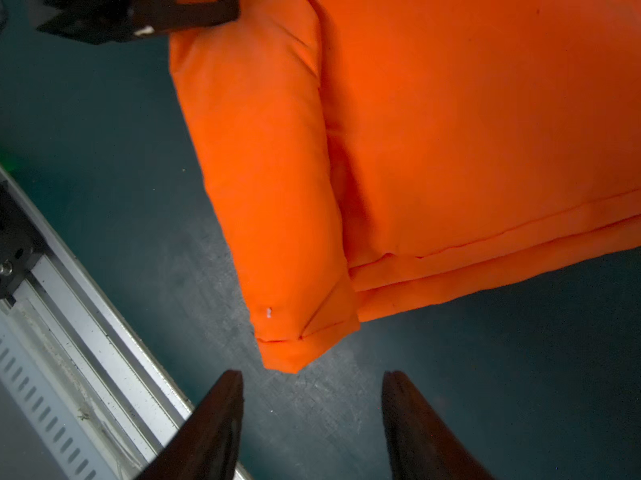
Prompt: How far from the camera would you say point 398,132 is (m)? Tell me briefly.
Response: Looking through the camera, point 398,132 is about 0.17 meters away.

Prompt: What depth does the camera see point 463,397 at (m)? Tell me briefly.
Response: The distance between the lens and point 463,397 is 0.20 meters.

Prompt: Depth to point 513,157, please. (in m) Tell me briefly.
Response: The range from the camera to point 513,157 is 0.17 meters.

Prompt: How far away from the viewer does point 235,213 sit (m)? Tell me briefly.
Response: From the lens, point 235,213 is about 0.15 meters away.

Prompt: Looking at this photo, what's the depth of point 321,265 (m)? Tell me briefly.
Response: The distance from the camera to point 321,265 is 0.15 meters.

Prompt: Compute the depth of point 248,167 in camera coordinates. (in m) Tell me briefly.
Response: The depth of point 248,167 is 0.15 meters.

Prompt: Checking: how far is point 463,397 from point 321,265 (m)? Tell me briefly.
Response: Measured point to point, point 463,397 and point 321,265 are 0.14 meters apart.

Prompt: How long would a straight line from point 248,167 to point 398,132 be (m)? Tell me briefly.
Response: Point 398,132 lies at a distance from point 248,167 of about 0.09 meters.

